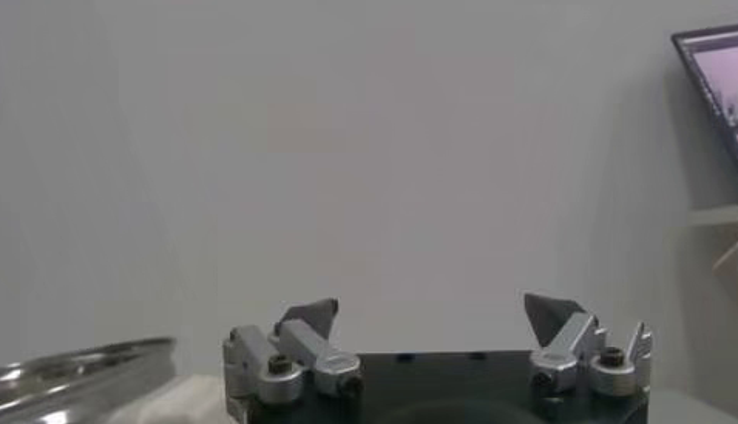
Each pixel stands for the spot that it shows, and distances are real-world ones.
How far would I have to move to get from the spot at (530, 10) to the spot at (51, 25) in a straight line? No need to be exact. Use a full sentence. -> In the real scene, the spot at (530, 10) and the spot at (51, 25) are separated by 61 centimeters, point to point.
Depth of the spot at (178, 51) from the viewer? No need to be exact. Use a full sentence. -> From the viewpoint of this photo, the spot at (178, 51) is 66 centimeters away.
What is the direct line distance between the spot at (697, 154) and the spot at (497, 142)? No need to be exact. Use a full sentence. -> The spot at (697, 154) and the spot at (497, 142) sit about 28 centimeters from each other.
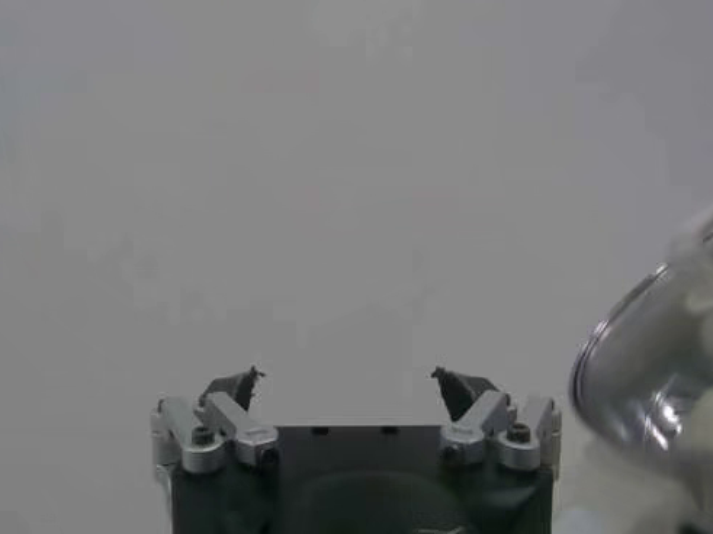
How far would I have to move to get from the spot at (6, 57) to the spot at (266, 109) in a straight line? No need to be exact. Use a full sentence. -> In the real scene, the spot at (6, 57) and the spot at (266, 109) are separated by 32 centimeters, point to point.
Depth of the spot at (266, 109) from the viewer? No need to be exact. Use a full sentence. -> From the viewpoint of this photo, the spot at (266, 109) is 57 centimeters away.
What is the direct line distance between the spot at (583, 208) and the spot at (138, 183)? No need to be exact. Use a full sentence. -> The spot at (583, 208) and the spot at (138, 183) sit about 54 centimeters from each other.
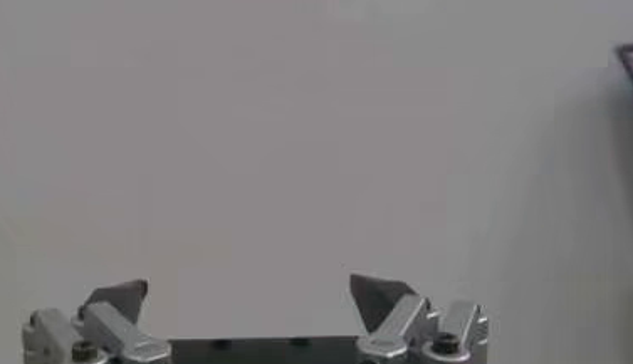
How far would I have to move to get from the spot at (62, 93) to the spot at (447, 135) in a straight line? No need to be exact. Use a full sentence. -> In the real scene, the spot at (62, 93) and the spot at (447, 135) are separated by 43 centimeters, point to point.
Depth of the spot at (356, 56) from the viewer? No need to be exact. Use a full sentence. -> From the viewpoint of this photo, the spot at (356, 56) is 64 centimeters away.
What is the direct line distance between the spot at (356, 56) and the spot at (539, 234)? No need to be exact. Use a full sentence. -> The spot at (356, 56) and the spot at (539, 234) sit about 28 centimeters from each other.
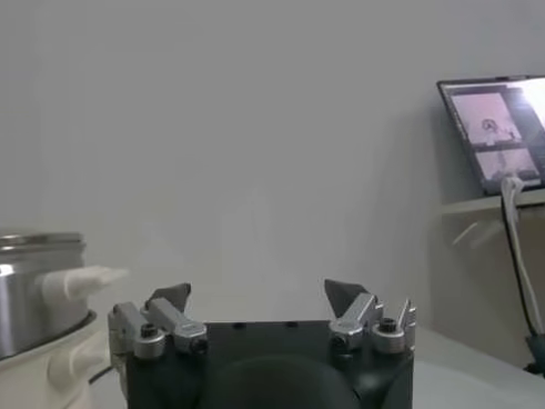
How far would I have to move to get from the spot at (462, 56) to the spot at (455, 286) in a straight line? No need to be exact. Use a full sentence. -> In the real scene, the spot at (462, 56) and the spot at (455, 286) are separated by 46 centimeters, point to point.
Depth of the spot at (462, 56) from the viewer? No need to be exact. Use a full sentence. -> From the viewpoint of this photo, the spot at (462, 56) is 78 centimeters away.
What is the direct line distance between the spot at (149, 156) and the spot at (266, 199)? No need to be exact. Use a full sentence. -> The spot at (149, 156) and the spot at (266, 199) sit about 22 centimeters from each other.
